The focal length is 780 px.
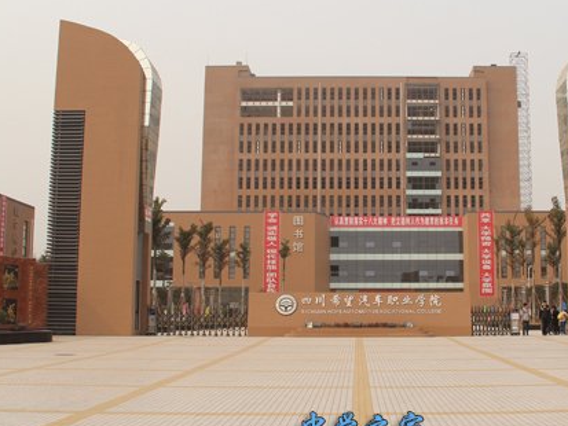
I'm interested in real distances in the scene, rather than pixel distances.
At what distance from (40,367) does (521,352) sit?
39.3 ft

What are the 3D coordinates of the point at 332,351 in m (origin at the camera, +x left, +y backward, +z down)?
(-1.36, -21.76, 3.89)

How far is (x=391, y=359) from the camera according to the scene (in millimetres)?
18606

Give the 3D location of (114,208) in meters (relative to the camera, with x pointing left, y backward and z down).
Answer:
(6.49, -30.75, -0.18)

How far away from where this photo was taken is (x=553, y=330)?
103 ft

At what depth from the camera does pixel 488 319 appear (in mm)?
33058

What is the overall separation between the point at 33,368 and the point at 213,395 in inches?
237

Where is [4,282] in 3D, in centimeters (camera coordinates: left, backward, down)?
(972, -2825, 244)

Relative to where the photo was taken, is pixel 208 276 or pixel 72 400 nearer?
pixel 72 400

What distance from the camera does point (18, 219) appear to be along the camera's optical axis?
6484 cm

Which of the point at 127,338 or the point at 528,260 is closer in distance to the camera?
the point at 127,338

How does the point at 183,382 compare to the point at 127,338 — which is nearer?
the point at 183,382

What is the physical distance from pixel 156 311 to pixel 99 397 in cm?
2094

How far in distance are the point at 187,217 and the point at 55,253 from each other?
4151 centimetres

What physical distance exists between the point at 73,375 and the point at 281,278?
58314 millimetres

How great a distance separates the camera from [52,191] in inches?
1228

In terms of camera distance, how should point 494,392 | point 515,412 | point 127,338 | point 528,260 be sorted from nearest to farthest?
point 515,412 < point 494,392 < point 127,338 < point 528,260

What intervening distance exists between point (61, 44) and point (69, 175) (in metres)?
5.17

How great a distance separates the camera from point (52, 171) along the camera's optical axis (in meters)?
31.3

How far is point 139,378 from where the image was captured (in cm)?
1410

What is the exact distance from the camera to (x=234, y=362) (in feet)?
59.1

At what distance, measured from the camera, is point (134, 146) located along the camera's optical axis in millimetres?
31144

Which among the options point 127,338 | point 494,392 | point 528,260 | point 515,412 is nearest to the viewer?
point 515,412
